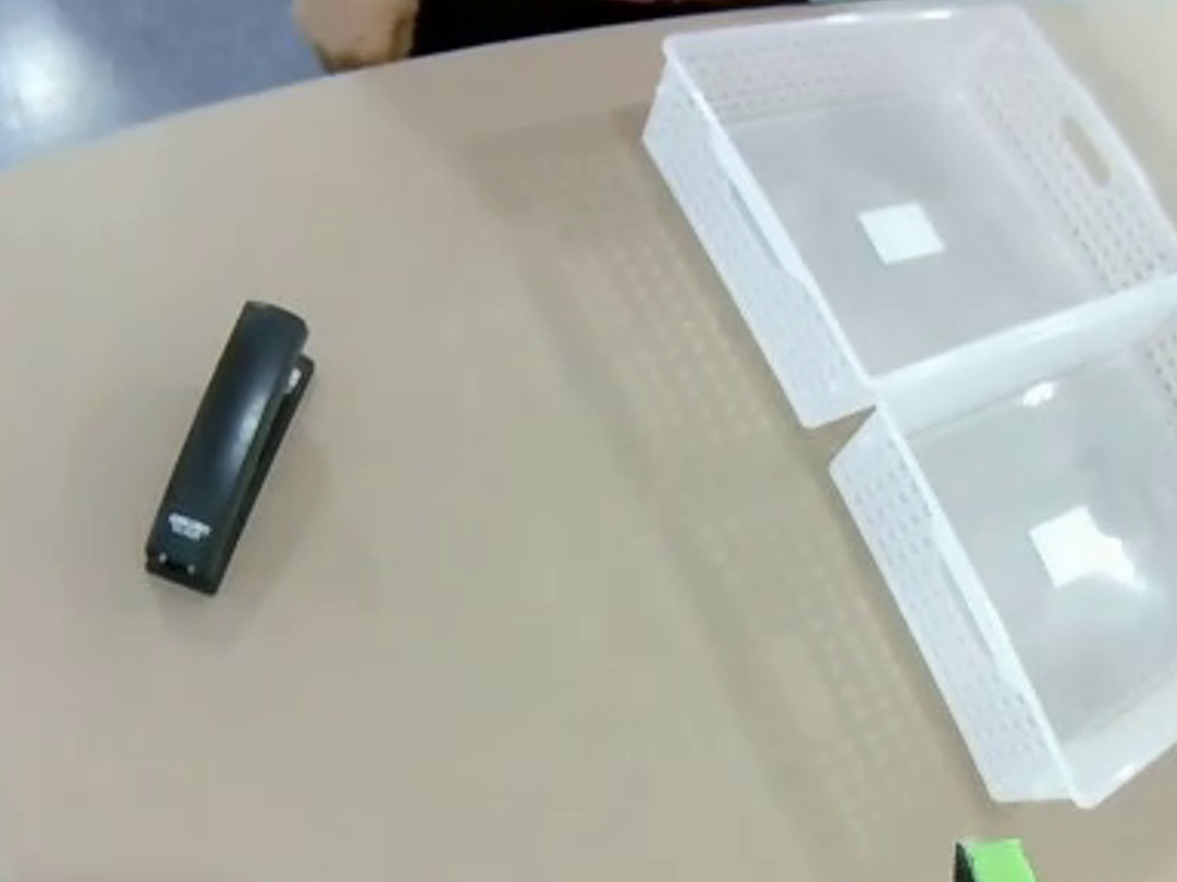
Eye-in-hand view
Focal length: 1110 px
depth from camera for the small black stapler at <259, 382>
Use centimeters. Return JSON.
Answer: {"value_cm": 44}
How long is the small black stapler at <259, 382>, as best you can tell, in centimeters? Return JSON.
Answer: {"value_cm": 12}
